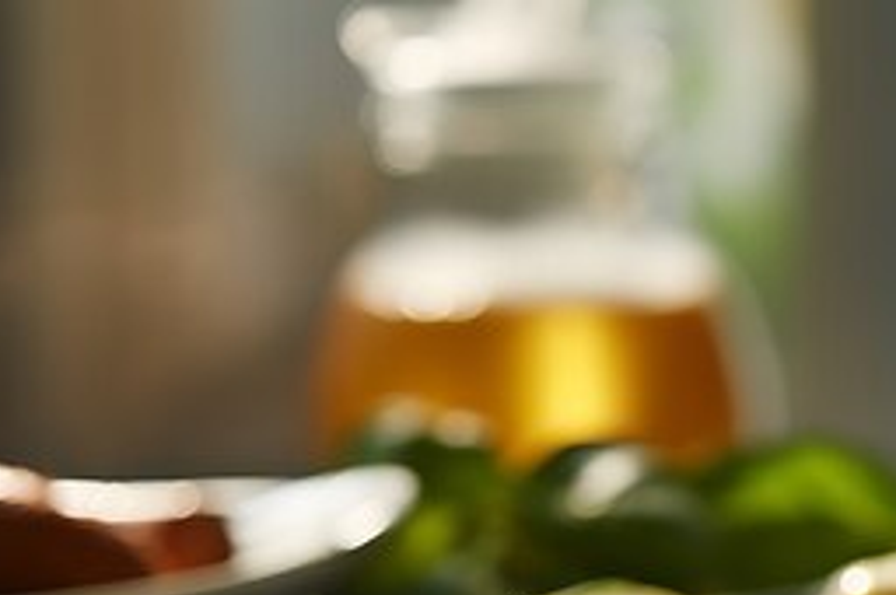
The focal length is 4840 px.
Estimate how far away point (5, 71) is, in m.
1.284
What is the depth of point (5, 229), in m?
1.298
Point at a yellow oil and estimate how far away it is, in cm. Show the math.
Position in the image: (533, 341)
Endpoints: (323, 327), (729, 358)
Apparent size = √((729 - 323)² + (358 - 327)²) = 407 px
Physical size ≈ 8.3 cm
Depth = focal length · physical size / apparent size = 4840 · 8.3 / 407 = 98.7 cm
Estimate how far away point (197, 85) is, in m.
1.301
